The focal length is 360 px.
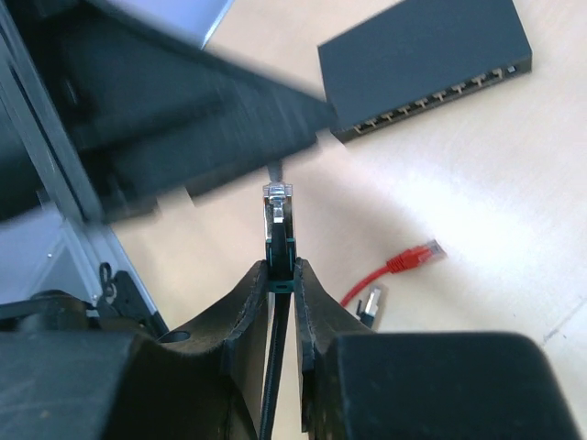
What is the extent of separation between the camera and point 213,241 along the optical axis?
0.41 metres

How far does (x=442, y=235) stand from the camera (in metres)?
0.28

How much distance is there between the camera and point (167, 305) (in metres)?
0.43

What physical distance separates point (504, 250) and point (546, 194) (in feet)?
0.15

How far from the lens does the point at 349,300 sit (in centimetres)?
30.7

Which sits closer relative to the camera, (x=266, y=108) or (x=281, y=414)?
(x=266, y=108)

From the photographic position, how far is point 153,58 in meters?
0.11

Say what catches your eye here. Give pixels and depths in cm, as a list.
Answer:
- teal boot [281,286]: 14.0 cm
- loose plug [415,257]: 27.6 cm
- black switch [422,66]: 28.9 cm

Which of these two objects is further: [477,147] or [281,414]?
[281,414]

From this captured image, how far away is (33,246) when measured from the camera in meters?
0.59

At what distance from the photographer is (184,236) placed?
1.427 feet

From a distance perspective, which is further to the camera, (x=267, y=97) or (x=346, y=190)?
(x=346, y=190)

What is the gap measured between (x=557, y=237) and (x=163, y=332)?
0.39 meters

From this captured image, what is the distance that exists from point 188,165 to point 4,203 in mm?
87

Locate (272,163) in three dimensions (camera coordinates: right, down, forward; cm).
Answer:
(-0.7, -1.9, 11.8)

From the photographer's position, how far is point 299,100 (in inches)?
4.56

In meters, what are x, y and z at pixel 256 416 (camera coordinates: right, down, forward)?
(-0.010, 0.052, 0.096)

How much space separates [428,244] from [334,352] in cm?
26.6
